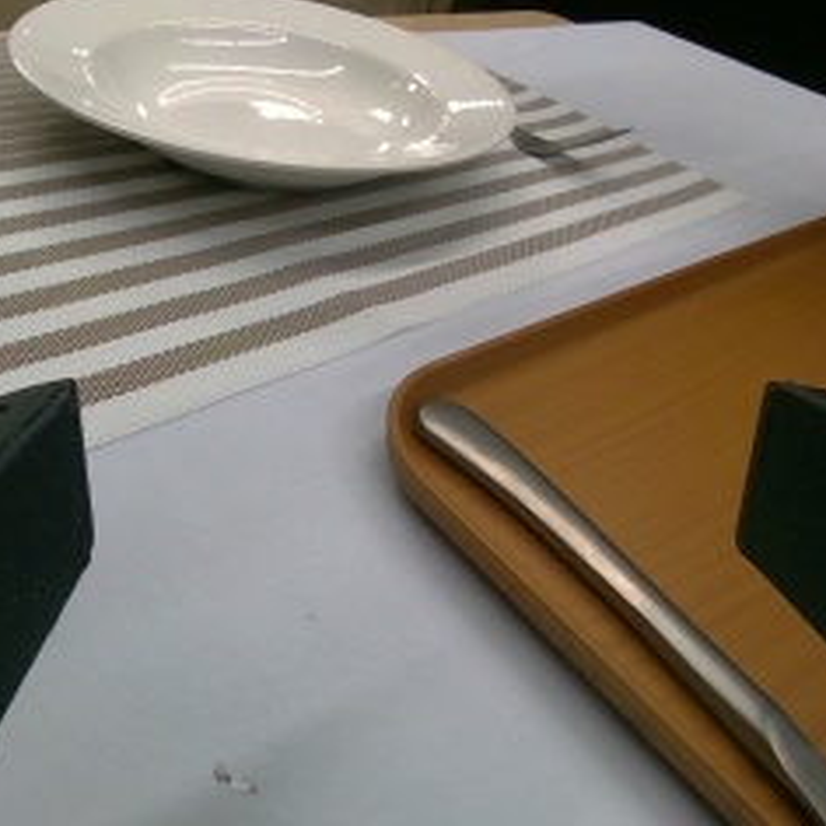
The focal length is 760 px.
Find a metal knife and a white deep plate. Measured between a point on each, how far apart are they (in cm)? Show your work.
Metal knife: at (456, 432), depth ≈ 20.2 cm
White deep plate: at (278, 89), depth ≈ 37.9 cm
Offset across the image ≈ 17.6 cm
Depth offset = 37.9 − 20.2 = 17.7 cm
Straight-line distance = √(offset across the image² + depth offset²) = √(17.6² + 17.7²) = 25.0 cm
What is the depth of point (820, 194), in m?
0.421
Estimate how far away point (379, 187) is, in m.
0.332
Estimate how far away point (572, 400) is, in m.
0.231
